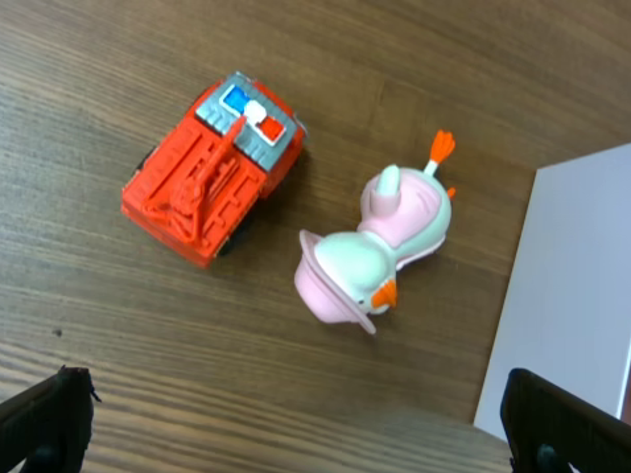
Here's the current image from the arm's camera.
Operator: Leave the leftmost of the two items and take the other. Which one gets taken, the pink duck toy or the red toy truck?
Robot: The pink duck toy
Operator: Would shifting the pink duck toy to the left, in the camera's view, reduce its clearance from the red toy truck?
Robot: Yes
